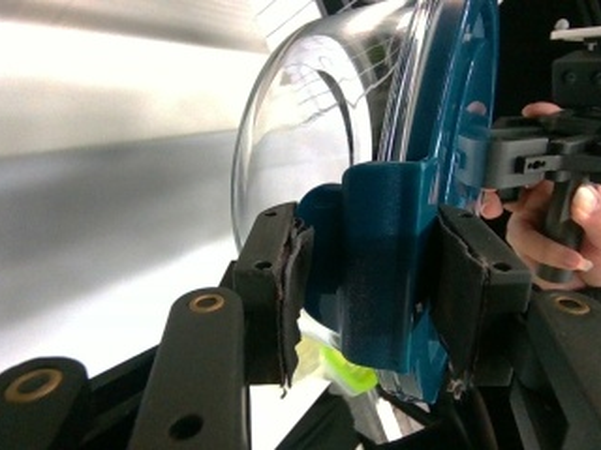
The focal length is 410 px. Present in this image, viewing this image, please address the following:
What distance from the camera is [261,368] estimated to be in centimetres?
7.9

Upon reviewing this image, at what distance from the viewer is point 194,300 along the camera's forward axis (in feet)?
0.235

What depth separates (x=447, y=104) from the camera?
0.313 feet

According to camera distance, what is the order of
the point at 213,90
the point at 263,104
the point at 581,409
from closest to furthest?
1. the point at 581,409
2. the point at 263,104
3. the point at 213,90

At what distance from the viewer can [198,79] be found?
1.134ft

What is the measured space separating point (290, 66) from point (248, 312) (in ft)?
0.385

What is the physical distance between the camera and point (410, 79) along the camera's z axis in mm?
95

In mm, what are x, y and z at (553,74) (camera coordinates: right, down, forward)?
(166, -100, 256)

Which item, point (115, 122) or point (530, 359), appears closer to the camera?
point (530, 359)

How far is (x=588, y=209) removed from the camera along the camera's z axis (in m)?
0.233

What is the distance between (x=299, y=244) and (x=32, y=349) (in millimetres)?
196

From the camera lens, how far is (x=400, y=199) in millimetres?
89

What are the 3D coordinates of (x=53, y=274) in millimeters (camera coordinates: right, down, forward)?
(-138, 28, 235)

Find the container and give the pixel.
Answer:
[453, 113]

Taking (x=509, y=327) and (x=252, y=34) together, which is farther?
(x=252, y=34)

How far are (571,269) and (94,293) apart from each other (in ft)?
1.020

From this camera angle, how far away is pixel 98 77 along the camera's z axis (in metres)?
0.276

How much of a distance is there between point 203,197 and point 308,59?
195mm
